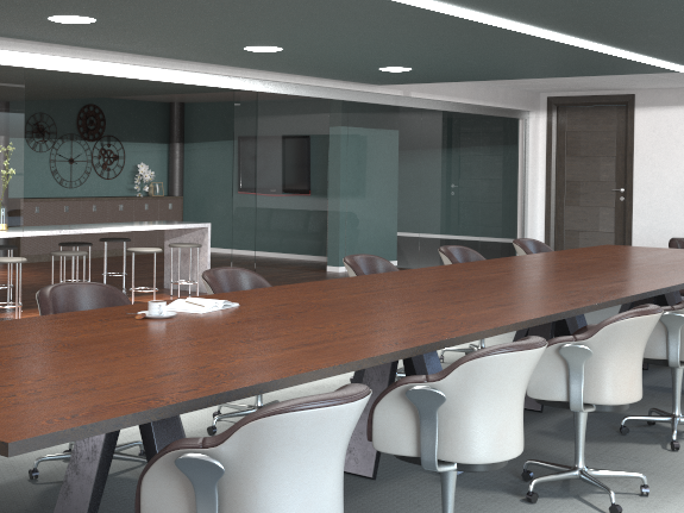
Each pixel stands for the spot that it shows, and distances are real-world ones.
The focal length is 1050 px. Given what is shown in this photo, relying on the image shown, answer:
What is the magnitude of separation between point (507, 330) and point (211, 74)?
4.60 meters

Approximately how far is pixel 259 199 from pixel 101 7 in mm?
3607

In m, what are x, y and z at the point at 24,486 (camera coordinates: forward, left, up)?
(4.16, 1.25, -0.90)

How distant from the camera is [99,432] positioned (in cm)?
232

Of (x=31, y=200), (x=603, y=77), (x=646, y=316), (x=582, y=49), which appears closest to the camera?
(x=646, y=316)

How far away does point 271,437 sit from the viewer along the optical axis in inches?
92.0

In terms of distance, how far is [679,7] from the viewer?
489cm

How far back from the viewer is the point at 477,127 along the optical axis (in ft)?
37.5

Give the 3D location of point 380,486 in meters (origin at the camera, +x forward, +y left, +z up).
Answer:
(4.31, -0.15, -0.91)

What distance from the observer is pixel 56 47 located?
659 cm

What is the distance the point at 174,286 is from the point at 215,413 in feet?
18.5

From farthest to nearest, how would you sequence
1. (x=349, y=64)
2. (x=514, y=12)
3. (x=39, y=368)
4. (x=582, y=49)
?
(x=349, y=64)
(x=582, y=49)
(x=514, y=12)
(x=39, y=368)

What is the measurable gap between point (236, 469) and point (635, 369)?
218 centimetres

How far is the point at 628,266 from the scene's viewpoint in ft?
21.3

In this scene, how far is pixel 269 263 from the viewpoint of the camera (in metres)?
8.66

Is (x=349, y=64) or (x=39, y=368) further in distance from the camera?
(x=349, y=64)

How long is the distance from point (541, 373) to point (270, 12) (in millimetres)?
2231

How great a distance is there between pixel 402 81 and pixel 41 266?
235 inches

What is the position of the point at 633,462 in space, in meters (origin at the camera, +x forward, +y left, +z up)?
(4.78, -1.27, -0.90)

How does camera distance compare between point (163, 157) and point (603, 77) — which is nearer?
point (603, 77)

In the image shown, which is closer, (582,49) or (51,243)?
(582,49)

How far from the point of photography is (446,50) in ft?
22.1

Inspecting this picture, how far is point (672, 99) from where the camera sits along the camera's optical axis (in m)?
11.6
